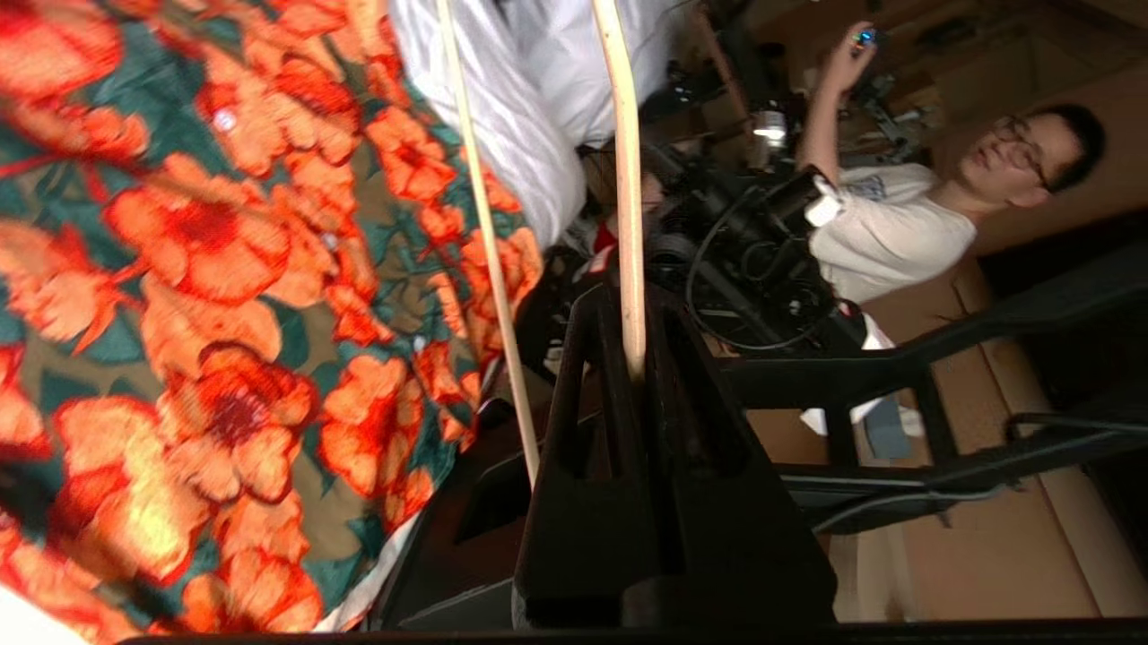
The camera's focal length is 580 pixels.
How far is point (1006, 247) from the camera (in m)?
1.58
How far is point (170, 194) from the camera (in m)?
0.35
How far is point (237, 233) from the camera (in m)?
0.38
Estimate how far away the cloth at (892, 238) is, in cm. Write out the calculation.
Physical size ≈ 31.1 cm
Edges: (867, 168), (909, 285)
Apparent size = √((909 - 867)² + (285 - 168)²) = 124 px
Distance = focal length × physical size / apparent size = 580 × 31.1 / 124 = 145.5 cm
